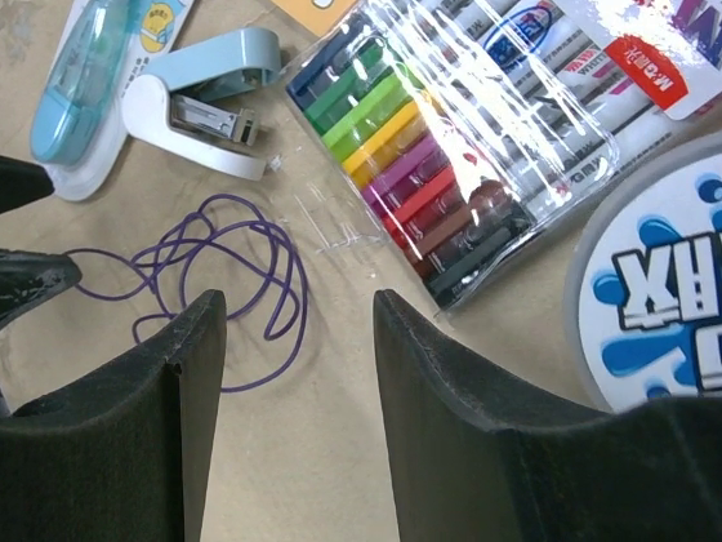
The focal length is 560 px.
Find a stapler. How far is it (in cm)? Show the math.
Location: (227, 65)
Edges: (189, 159), (207, 40)
Size in the image = √((207 - 189)² + (159 - 40)²) = 120 px
True size ≈ 4.5 cm
Distance = focal length · true size / size in the image = 560 · 4.5 / 120 = 21.0 cm
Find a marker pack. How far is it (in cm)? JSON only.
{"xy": [546, 41], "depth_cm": 16.0}
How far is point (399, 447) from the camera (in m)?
0.109
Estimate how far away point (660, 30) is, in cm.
14.3
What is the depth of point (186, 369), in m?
0.097
